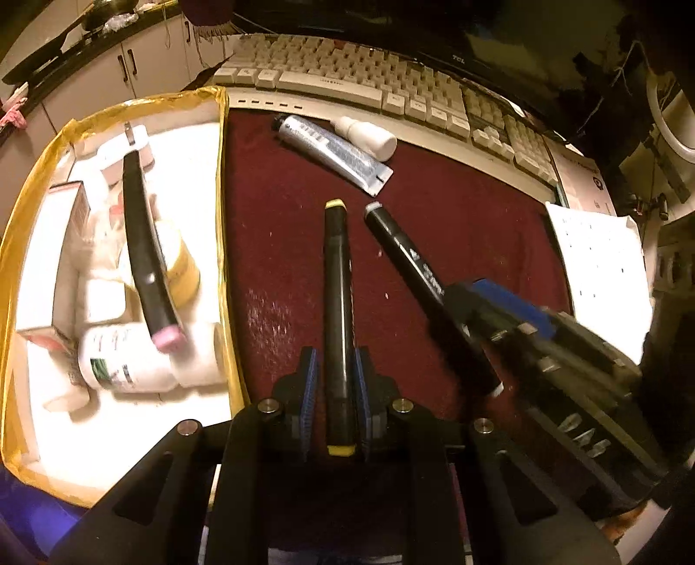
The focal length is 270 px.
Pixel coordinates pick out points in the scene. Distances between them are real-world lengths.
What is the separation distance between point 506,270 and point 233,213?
0.681 ft

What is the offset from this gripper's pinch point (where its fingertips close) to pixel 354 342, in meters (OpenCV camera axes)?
(0.011, -0.005, 0.012)

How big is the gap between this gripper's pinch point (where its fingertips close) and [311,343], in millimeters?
15

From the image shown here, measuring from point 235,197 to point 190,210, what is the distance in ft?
0.108

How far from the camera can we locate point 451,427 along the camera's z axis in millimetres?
69

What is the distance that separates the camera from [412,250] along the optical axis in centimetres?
15.8

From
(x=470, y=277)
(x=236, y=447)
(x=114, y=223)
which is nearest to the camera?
(x=236, y=447)

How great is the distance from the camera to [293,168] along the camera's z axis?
0.187 meters

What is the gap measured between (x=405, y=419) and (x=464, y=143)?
27.5 centimetres

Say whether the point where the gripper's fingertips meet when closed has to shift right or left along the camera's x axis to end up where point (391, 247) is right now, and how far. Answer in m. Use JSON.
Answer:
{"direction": "right", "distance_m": 0.036}

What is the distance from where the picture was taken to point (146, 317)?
0.270 ft

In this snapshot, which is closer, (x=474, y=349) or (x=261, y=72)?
(x=474, y=349)

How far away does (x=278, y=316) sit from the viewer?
0.142 meters

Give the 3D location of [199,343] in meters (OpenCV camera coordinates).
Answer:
(-0.055, 0.023, 0.098)

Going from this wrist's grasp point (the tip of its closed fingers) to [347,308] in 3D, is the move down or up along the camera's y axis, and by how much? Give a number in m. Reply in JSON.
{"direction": "up", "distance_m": 0.023}

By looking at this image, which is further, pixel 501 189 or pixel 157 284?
pixel 501 189

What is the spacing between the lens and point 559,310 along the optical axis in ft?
0.575

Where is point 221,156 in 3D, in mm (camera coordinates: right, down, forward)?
(-65, -75, 131)

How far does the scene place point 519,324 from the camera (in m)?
0.086

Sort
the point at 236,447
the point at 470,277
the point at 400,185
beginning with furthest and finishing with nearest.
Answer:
the point at 400,185 → the point at 470,277 → the point at 236,447

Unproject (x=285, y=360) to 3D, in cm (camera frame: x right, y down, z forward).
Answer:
(-2.5, 3.8, 13.4)

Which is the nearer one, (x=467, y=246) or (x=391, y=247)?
(x=391, y=247)

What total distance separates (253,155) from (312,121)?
7.1 cm

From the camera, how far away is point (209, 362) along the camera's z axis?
98mm

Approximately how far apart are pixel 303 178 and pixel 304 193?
1.5cm

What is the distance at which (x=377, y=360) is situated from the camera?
5.54 inches

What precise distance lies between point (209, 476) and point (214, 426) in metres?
0.018
